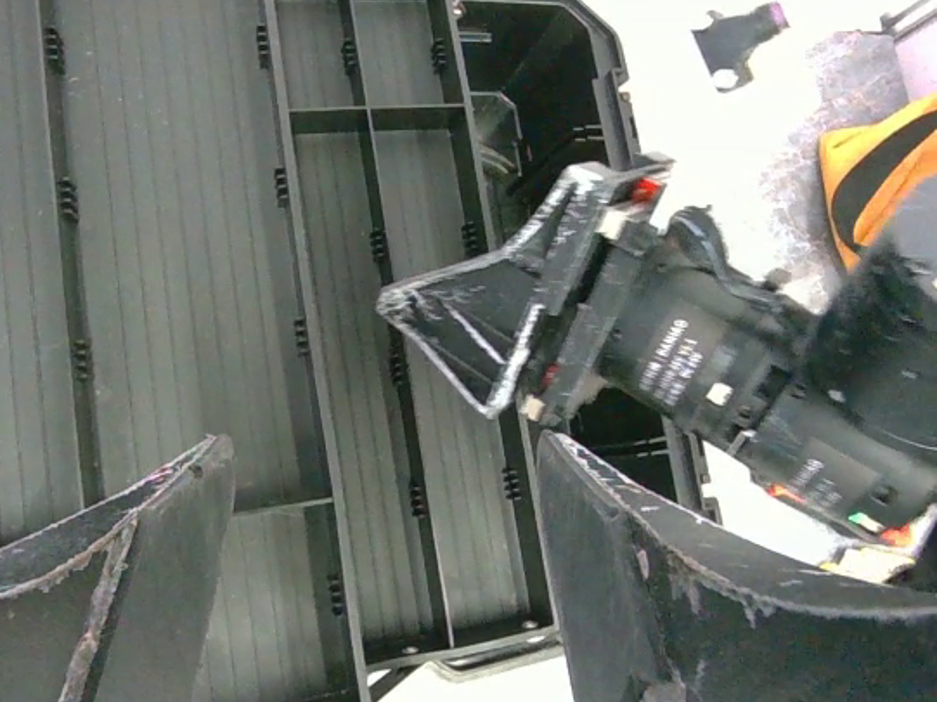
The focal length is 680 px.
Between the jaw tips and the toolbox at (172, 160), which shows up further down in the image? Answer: the jaw tips
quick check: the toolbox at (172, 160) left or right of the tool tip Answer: left
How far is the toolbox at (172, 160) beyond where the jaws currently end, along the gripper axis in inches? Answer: 7.2
